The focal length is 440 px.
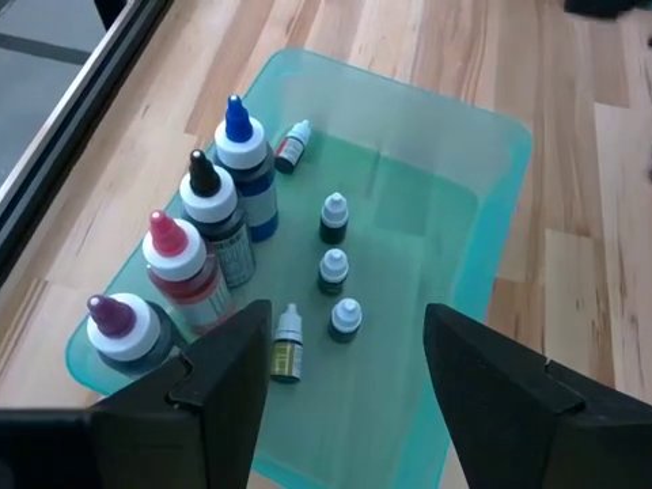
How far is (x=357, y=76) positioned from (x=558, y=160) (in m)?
0.18

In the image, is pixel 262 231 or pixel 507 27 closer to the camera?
pixel 262 231

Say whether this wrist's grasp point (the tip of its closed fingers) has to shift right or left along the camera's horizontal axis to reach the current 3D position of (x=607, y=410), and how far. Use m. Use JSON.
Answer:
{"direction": "right", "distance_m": 0.031}

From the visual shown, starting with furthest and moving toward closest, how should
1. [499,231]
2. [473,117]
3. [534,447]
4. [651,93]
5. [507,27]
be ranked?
[507,27] → [651,93] → [499,231] → [473,117] → [534,447]

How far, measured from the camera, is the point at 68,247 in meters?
0.31

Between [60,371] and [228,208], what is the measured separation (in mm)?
157

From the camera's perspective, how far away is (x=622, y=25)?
0.45 metres

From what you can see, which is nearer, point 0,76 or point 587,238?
point 587,238

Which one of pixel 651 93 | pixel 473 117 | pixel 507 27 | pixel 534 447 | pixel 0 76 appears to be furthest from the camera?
pixel 0 76

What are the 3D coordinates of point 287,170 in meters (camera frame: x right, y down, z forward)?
(-0.030, -0.058, 0.343)

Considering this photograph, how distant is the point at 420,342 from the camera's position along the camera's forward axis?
287 mm

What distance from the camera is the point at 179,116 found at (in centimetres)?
37.0

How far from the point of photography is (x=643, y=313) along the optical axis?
0.30 meters

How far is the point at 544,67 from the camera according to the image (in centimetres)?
41.7

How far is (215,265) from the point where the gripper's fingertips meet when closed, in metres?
0.14

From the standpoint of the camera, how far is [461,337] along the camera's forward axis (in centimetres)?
8.7

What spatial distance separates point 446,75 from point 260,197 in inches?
9.36

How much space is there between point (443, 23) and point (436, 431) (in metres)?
0.38

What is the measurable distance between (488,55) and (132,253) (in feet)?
1.19

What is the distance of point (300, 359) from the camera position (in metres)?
0.28

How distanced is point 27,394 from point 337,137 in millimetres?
282

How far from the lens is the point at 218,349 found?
0.08 metres

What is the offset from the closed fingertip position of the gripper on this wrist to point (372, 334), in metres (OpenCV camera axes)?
(0.023, 0.039, 0.179)

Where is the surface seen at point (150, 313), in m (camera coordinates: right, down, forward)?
(-0.079, 0.031, 0.195)

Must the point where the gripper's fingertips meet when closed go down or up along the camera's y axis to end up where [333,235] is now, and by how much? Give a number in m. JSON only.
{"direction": "up", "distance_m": 0.026}

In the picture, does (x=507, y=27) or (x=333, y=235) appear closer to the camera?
(x=333, y=235)

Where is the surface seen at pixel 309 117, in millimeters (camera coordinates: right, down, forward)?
(-15, -106, 368)
